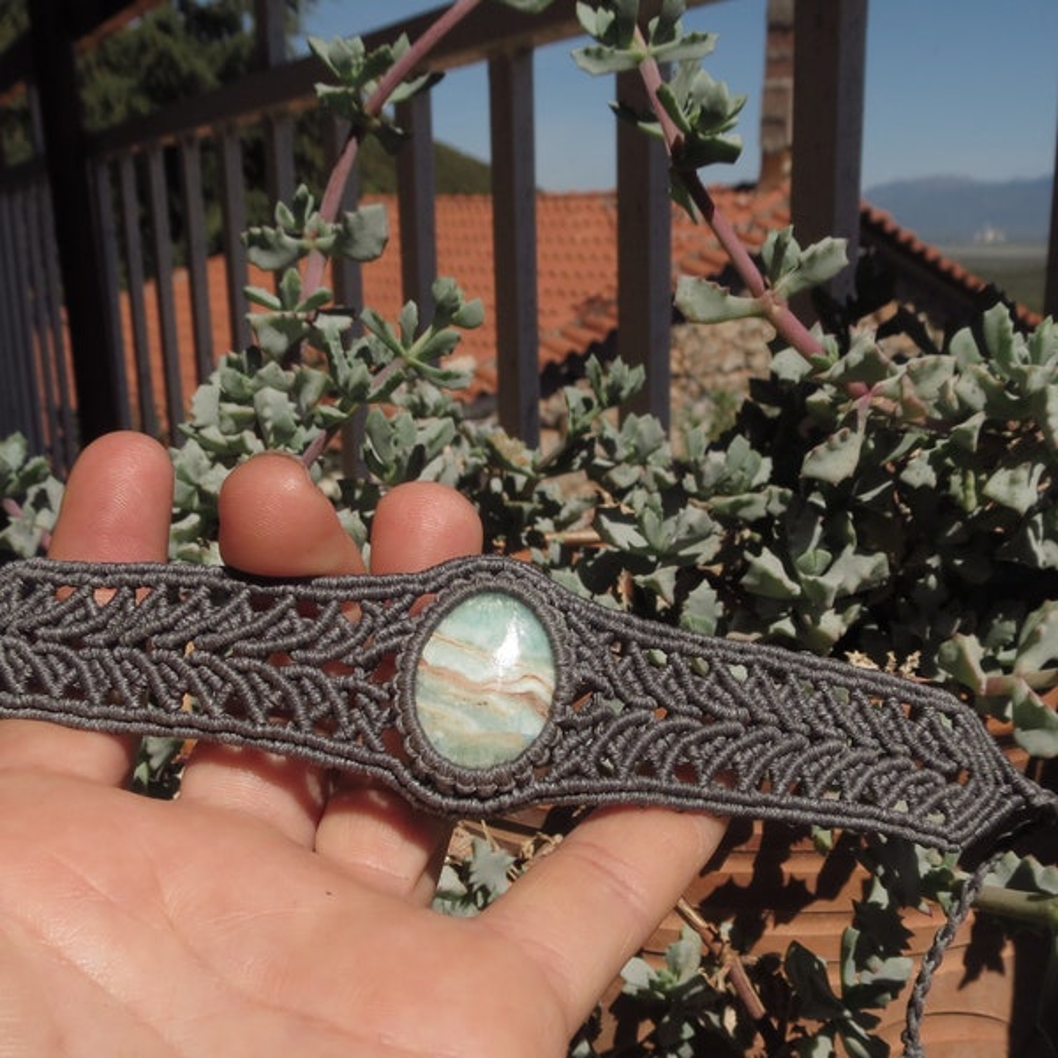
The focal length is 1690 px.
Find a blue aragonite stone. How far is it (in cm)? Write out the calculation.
Pixel: (485, 681)
Edges: (468, 766), (503, 593)
Apparent size = sqrt((503 - 468)**2 + (766 - 593)**2) = 177 px
Real size ~ 2.9 cm
Distance from the camera = focal length * real size / apparent size = 1690 * 2.9 / 177 = 27.7 cm
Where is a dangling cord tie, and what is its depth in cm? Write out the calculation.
Pixel: (938, 956)
Edges: (903, 1053), (1000, 852)
Apparent size = sqrt((1000 - 903)**2 + (1053 - 852)**2) = 223 px
Real size ~ 3.6 cm
Distance from the camera = focal length * real size / apparent size = 1690 * 3.6 / 223 = 27.3 cm
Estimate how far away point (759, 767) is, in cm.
27.8
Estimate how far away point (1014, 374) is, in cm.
26.1
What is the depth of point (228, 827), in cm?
28.7
